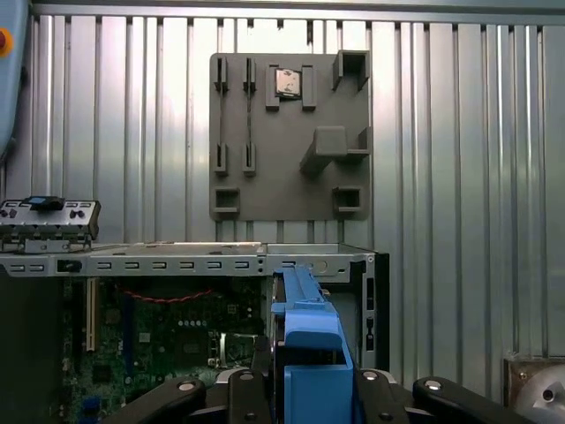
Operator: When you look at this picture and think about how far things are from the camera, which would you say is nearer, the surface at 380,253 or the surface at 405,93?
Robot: the surface at 380,253
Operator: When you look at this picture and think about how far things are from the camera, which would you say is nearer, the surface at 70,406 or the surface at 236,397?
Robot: the surface at 236,397
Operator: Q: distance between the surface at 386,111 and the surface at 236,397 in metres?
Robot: 0.45 metres
